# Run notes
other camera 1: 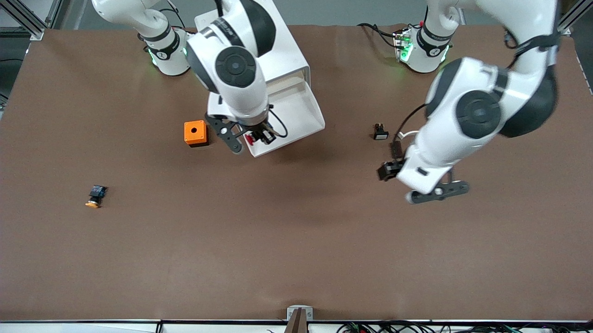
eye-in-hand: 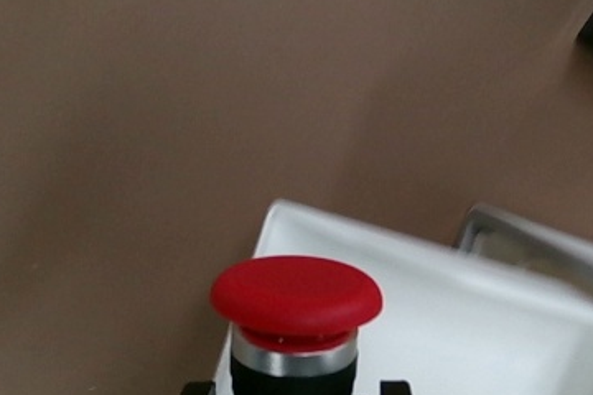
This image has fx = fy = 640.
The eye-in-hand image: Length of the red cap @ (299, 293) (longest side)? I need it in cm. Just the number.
3.8
